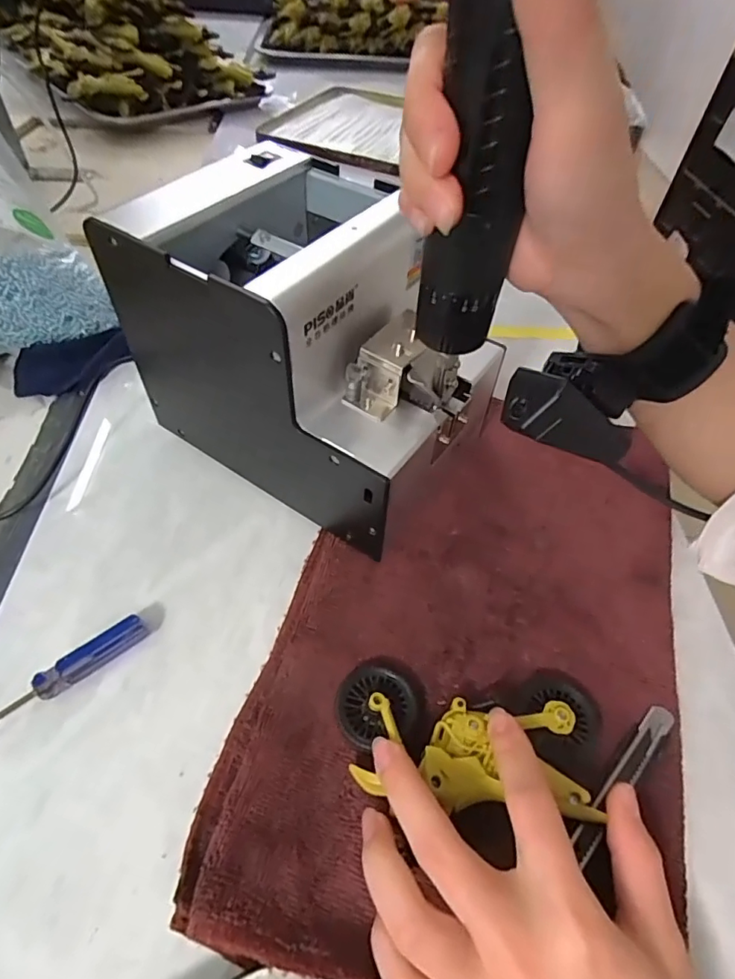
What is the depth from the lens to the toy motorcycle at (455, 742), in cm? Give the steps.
Edges: (348, 766), (605, 822)
Physical span parallel to the image plane ≈ 12.0 cm
Span in pixels = √((605 - 348)² + (822 - 766)²) = 263 px
Focal length ≈ 520 px
Depth = focal length × physical span / span in pixels = 520 × 12.0 / 263 = 23.7 cm
